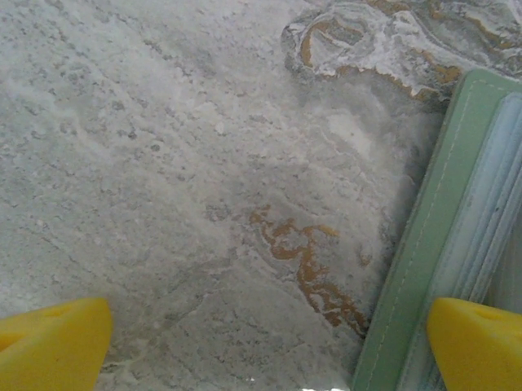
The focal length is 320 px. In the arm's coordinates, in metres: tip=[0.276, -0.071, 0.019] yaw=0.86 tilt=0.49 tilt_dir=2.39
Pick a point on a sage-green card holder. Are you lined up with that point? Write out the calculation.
Sage-green card holder: pixel (457, 231)
Going straight down, the gripper lands at: (269, 309)
Gap right in the picture ≈ 0.056 m
Gap up in the picture ≈ 0.025 m
Picture right, in the arm's axes = (cos(yaw), sin(yaw)) = (cos(0.86), sin(0.86)) = (0.652, 0.758)
Picture up, in the arm's axes = (-sin(yaw), cos(yaw)) = (-0.758, 0.652)
Move = gap right · picture right + gap up · picture up = 0.056 · (0.652, 0.758) + 0.025 · (-0.758, 0.652) = (0.018, 0.059) m
Goal = tip + move = (0.276, -0.071) + (0.018, 0.059) = (0.294, -0.012) m
Distance to move = √(0.018² + 0.059²) = 0.062 m
Lined up (within 0.02 m)? 0.062 ≥ 0.02, so no
